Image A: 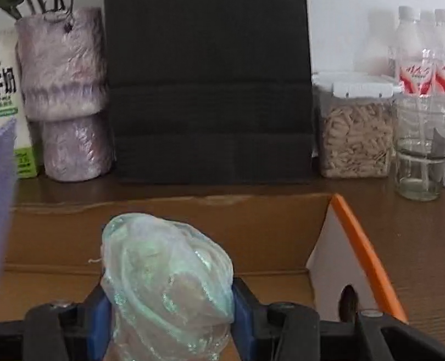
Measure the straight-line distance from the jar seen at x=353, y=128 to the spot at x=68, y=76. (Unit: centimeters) around 37 cm
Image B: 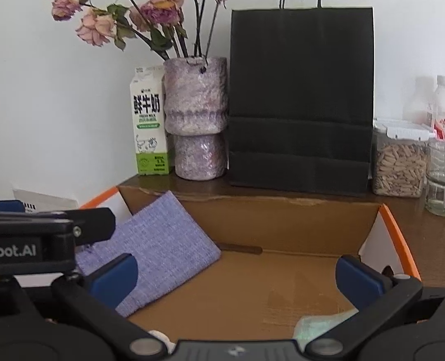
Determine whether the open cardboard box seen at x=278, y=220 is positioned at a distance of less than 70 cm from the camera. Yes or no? yes
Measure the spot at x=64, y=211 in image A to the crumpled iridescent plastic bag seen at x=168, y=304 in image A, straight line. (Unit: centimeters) around 23 cm
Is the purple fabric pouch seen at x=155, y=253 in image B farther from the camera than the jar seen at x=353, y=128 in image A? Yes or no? no
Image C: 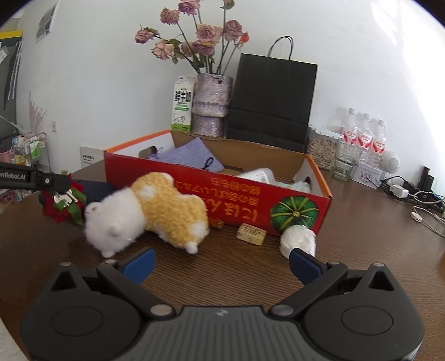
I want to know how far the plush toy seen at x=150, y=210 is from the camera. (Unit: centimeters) around 20 cm
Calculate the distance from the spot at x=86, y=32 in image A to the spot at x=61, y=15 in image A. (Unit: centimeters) around 4 cm
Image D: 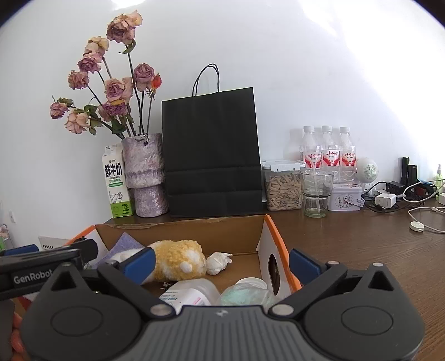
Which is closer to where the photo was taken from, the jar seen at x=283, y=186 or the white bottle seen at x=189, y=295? the white bottle
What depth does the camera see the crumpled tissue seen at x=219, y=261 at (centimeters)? around 30 cm
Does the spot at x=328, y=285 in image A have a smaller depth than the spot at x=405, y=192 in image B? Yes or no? yes
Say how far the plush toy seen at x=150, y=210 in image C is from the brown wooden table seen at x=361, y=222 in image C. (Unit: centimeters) around 37 cm
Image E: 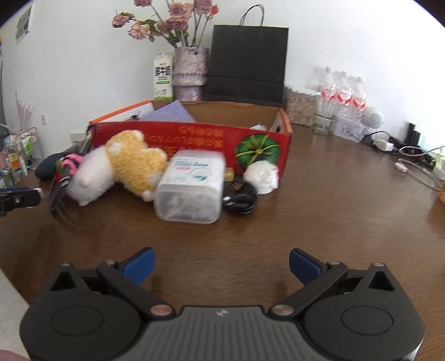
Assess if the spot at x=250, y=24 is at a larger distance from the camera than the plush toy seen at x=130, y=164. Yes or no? yes
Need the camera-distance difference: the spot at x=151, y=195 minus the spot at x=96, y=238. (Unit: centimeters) around 4 cm
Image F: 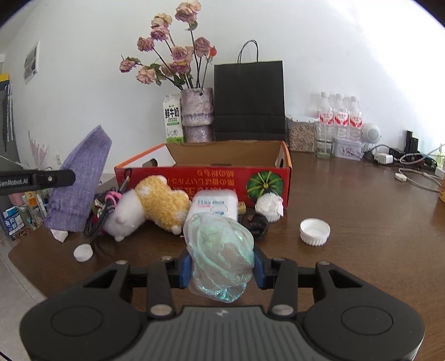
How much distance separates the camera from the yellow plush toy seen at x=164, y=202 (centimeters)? around 27 cm
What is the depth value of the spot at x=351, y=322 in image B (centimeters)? around 6 cm
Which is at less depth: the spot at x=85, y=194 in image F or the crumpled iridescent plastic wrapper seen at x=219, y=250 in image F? the crumpled iridescent plastic wrapper seen at x=219, y=250 in image F
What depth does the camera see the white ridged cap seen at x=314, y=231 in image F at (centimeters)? around 25 cm
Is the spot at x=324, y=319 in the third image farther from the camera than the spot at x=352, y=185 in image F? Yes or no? no
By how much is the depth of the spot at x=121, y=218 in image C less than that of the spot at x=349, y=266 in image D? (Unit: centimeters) 9 cm
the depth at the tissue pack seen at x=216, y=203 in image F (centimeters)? around 27 cm
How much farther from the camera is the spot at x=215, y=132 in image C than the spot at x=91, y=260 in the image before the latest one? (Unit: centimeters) 54 cm
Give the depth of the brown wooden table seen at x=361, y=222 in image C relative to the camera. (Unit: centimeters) around 33 cm
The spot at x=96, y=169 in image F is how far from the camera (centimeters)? around 23 cm
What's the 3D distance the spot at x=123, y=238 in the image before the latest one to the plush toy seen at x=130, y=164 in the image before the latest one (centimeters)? around 8 cm
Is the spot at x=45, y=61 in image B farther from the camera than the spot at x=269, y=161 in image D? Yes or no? yes
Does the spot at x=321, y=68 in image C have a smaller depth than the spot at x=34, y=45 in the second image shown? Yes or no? yes
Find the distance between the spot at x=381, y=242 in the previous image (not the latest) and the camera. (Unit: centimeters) around 19 cm
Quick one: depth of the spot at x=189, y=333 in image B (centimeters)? around 24 cm
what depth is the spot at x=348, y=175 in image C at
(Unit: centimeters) around 55 cm
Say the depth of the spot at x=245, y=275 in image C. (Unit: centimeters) around 20 cm
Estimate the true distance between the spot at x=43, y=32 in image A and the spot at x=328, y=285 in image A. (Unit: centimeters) around 45 cm
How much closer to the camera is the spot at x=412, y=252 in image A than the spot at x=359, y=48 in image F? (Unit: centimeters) 16 cm
